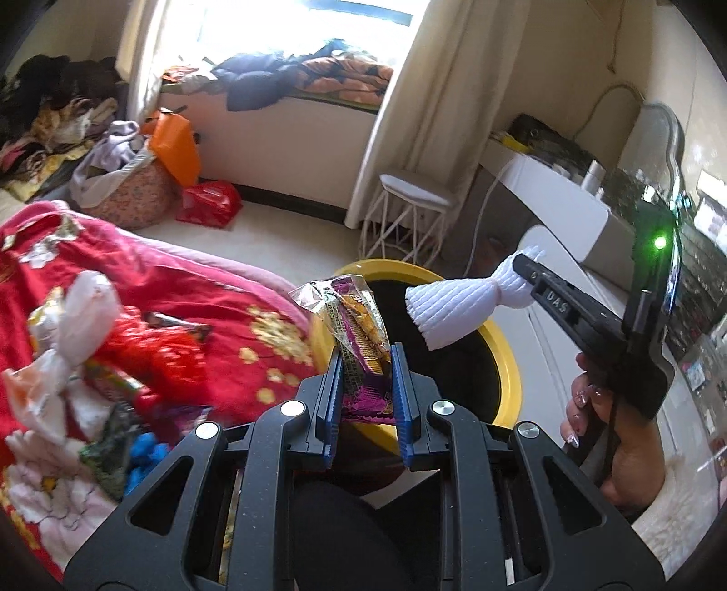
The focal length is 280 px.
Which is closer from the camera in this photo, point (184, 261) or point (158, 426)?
point (158, 426)

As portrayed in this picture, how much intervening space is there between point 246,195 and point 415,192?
1.035 meters

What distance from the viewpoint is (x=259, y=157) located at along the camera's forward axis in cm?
135.3

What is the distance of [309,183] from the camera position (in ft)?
4.741

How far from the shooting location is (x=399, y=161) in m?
1.206

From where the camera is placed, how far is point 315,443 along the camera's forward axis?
68mm

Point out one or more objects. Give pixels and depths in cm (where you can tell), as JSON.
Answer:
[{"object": "round yellow-rimmed black trash bin", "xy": [509, 364], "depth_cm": 33.0}, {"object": "red floral bedspread", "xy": [191, 291], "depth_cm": 29.1}, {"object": "dark wrapper", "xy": [177, 323]}, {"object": "white ribbed foam netting sleeve", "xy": [459, 305], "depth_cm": 22.5}, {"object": "crinkly purple-and-yellow foil snack wrapper", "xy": [359, 337], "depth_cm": 12.1}]

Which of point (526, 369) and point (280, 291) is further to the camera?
point (526, 369)

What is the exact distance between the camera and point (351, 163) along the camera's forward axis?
4.428 ft

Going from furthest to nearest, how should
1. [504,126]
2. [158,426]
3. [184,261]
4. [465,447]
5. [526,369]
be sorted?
[504,126]
[526,369]
[184,261]
[158,426]
[465,447]

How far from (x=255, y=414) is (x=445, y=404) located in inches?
7.83

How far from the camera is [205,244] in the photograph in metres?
1.155

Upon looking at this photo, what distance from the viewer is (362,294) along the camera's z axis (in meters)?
0.137

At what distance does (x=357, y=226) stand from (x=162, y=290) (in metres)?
1.072

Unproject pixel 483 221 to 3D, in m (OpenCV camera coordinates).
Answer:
(0.636, -0.363, 1.358)

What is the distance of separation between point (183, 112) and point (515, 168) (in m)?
1.752

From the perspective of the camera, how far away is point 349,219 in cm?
126.7

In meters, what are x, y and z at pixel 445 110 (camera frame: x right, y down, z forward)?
(0.372, -0.814, 1.043)
